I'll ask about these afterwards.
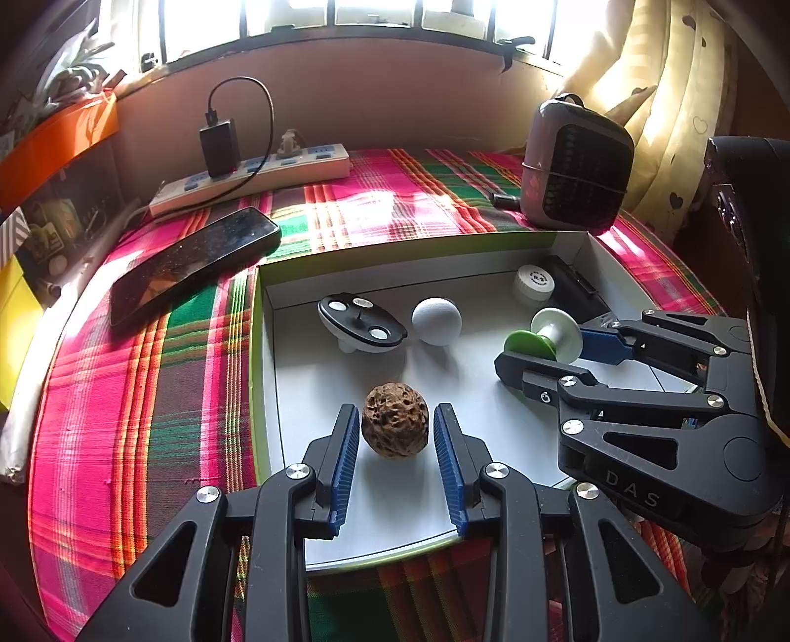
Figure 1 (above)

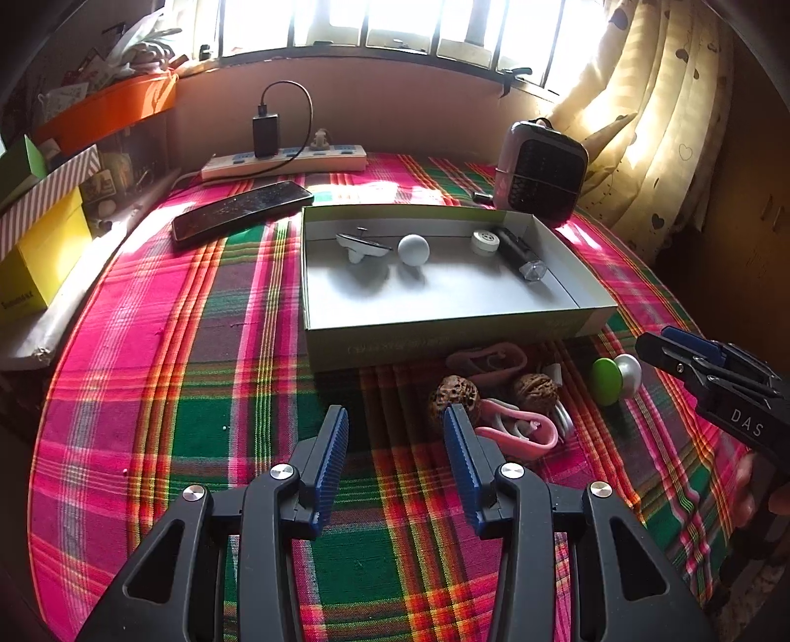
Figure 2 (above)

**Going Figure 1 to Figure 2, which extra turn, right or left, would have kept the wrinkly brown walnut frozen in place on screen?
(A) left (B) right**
B

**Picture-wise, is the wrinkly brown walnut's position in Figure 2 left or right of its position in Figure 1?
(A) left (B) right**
B

